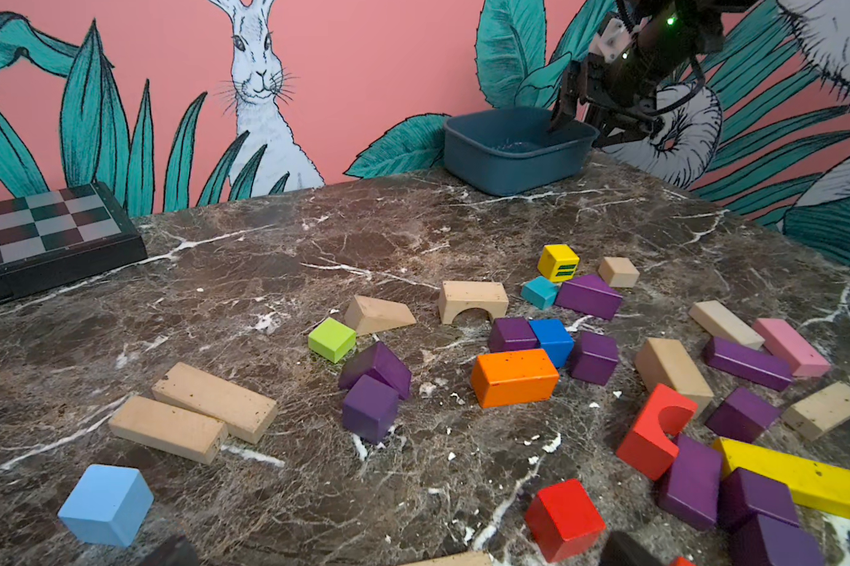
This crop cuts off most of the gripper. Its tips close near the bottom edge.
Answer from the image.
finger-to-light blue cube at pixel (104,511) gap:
203 millimeters.
